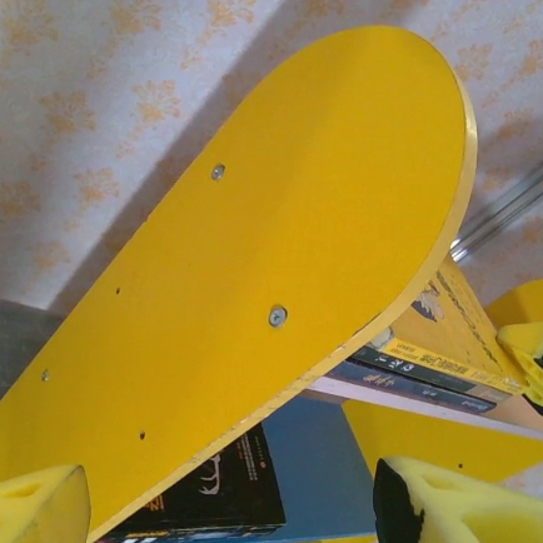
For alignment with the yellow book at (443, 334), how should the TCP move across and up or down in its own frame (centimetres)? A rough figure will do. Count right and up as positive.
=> (+12, -8)
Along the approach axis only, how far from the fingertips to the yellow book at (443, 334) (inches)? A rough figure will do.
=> 8
